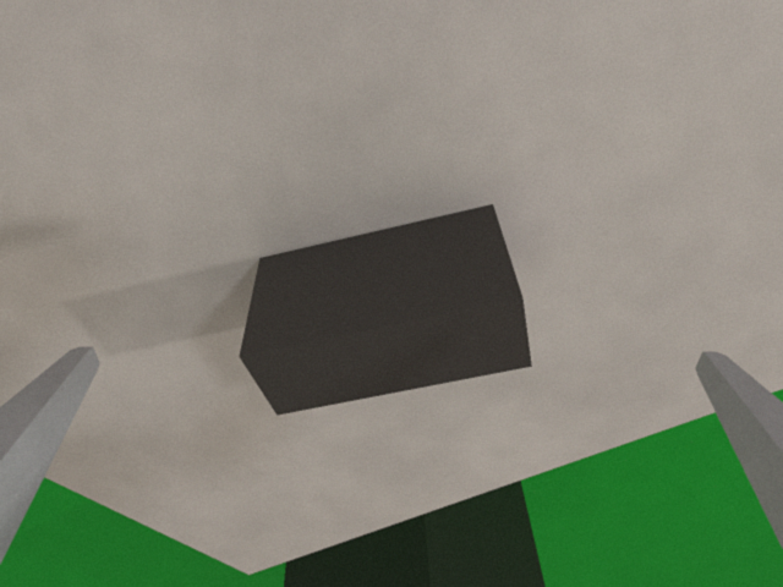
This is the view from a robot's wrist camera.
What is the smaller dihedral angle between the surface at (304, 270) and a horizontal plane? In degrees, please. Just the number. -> 90
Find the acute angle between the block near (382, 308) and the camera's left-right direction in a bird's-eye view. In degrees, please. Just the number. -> 14
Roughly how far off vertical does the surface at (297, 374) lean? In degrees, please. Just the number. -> 90
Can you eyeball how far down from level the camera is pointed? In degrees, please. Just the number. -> 48
